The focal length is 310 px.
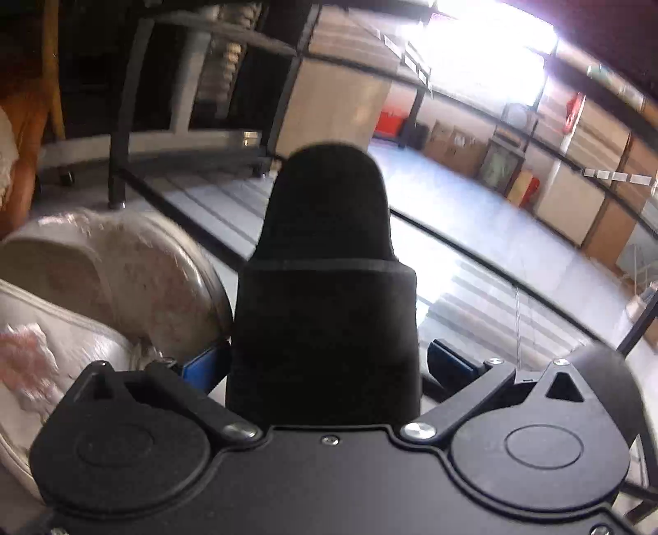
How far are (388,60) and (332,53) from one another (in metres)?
0.283

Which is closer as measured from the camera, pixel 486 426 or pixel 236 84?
pixel 486 426

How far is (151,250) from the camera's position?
0.533 feet

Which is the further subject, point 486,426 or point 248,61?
point 248,61

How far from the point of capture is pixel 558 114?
194.1 cm

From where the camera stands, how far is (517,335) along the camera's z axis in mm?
383

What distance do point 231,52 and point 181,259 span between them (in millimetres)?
513

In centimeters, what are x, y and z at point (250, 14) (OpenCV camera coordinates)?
(-15.9, -50.2, 42.3)

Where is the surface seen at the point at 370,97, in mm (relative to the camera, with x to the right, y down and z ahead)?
(113, -531, 813)

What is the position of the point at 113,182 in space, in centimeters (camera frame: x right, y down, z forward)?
(-28.9, -12.3, 32.0)

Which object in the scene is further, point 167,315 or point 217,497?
point 167,315

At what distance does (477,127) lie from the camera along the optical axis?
7.376 feet

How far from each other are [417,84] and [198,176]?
392 mm

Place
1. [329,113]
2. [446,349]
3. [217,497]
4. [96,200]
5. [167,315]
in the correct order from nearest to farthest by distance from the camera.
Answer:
[217,497] → [446,349] → [167,315] → [96,200] → [329,113]

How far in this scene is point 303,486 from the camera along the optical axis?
4.4 cm

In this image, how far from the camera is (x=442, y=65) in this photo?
2.307 meters

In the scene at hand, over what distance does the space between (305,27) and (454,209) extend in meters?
0.742

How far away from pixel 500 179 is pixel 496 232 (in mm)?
1800

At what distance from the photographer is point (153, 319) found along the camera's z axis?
15.2 cm

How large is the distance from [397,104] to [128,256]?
2774mm

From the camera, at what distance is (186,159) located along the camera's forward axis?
0.415m

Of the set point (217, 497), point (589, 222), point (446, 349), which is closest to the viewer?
point (217, 497)

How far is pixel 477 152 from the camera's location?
228.5 cm
